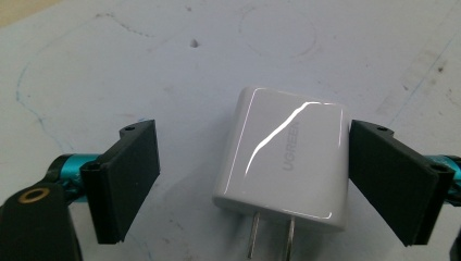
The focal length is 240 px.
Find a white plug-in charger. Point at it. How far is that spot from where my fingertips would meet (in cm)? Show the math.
Where the fingertips would meet: at (250, 146), depth ≈ 11.4 cm
White plug-in charger: at (282, 182), depth ≈ 7.6 cm
Forward = object depth − fingertip depth = 7.6 − 11.4 = -3.8 cm
Right of the fingertips ≈ 0.7 cm
Down from the fingertips ≈ 0.9 cm
Straight-line distance = √(forward² + right² + down²) = √((-3.8)² + 0.7² + 0.9²) = 4.0 cm
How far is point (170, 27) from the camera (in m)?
0.15
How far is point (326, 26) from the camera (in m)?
0.16
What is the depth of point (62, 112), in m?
0.12
